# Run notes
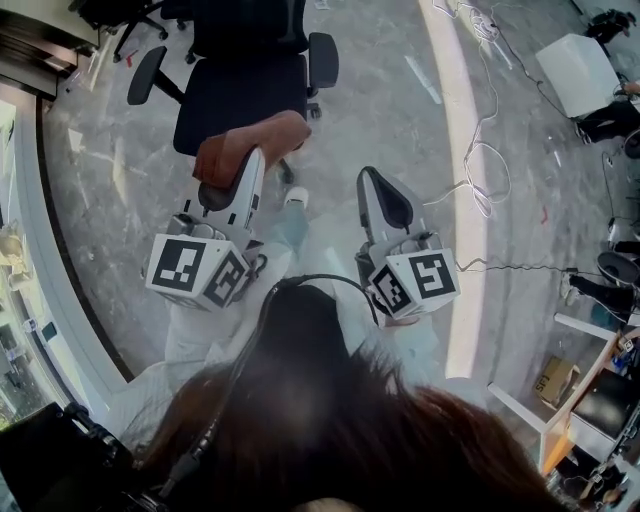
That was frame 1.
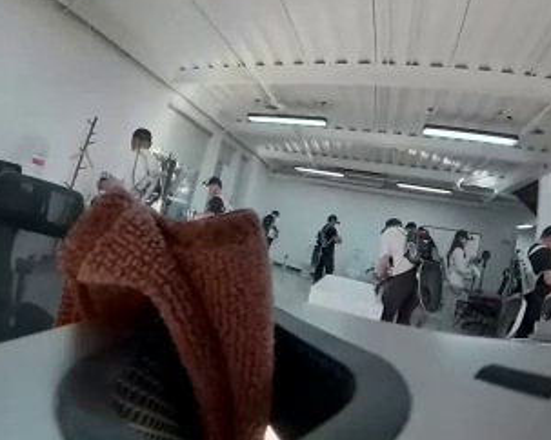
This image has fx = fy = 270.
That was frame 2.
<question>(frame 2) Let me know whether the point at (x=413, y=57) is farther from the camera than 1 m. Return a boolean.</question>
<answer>True</answer>
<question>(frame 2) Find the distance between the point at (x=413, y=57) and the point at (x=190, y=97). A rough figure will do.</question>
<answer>3.3 m.</answer>
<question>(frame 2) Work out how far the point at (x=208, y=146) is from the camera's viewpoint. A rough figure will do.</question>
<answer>5.0 m.</answer>
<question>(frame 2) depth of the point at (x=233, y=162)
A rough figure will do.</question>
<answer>5.4 m.</answer>
